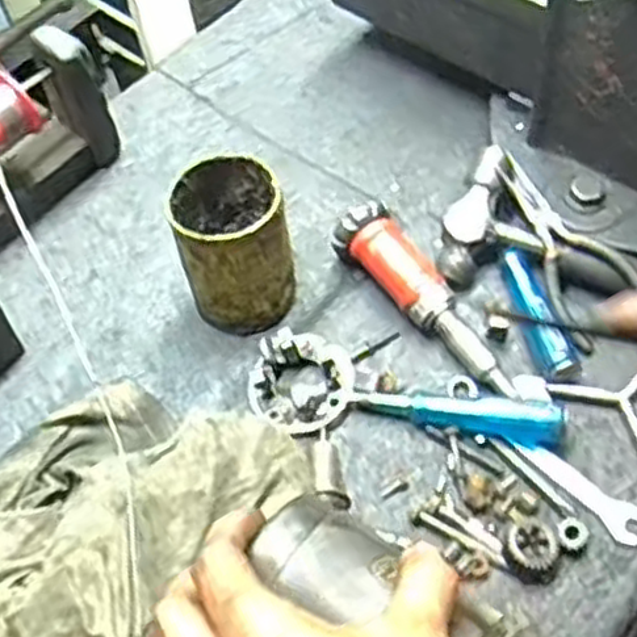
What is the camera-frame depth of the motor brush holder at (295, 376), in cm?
62.6
